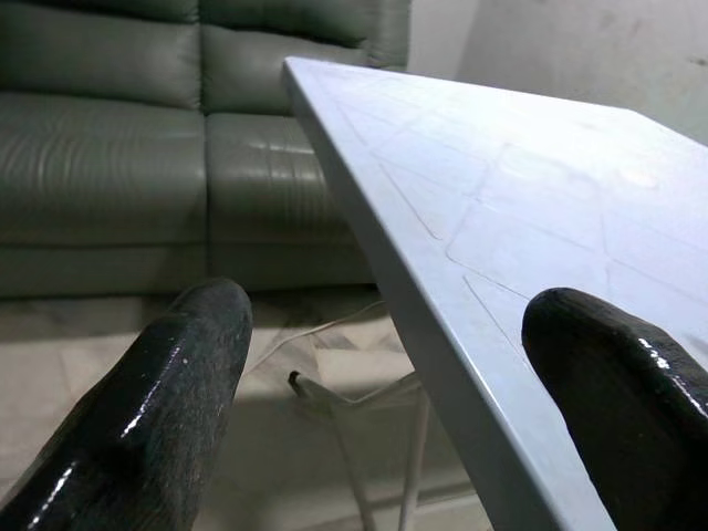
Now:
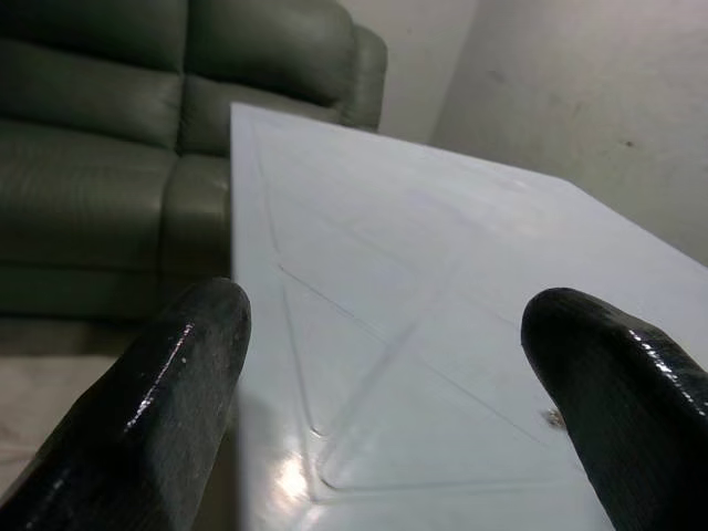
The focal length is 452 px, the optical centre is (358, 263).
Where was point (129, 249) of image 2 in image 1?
[178, 223]
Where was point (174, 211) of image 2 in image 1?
[218, 178]
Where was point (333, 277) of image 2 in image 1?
[505, 264]
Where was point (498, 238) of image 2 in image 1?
[617, 191]
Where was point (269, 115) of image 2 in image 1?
[327, 67]
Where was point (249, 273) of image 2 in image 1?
[426, 272]
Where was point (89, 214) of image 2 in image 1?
[134, 190]
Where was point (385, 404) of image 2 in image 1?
hidden
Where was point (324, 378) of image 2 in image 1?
hidden
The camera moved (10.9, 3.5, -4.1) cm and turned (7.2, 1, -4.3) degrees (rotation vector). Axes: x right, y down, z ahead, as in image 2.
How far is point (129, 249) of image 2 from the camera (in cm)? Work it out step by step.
Match in image 1: (178, 223)
Lens distortion: small
With the camera's turn undone = (178, 223) rotated by (-7.2, -1, 4.3) degrees = (171, 266)
Parallax in x = 171 − 129 = 42 px
Pixels from centre = 171 − 358 = -187 px
Depth = (focal length × move right − pixels from centre × move ahead) ÷ parallax = (452 × 10.9 − (-187) × (-4.1)) ÷ 42 = (4926.8 − 766.7) ÷ 42 = 4160.1 ÷ 42 = 99.1 cm
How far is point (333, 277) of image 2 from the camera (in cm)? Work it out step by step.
Match in image 1: (505, 264)
Lens distortion: small
With the camera's turn undone = (505, 264) rotated by (-7.2, -1, 4.3) degrees = (495, 332)
Parallax in x = 495 − 333 = 162 px
Pixels from centre = 495 − 358 = 137 px
Depth = (focal length × move right − pixels from centre × move ahead) ÷ parallax = (452 × 10.9 − 137 × (-4.1)) ÷ 162 = (4926.8 − (-561.7)) ÷ 162 = 5488.5 ÷ 162 = 33.9 cm
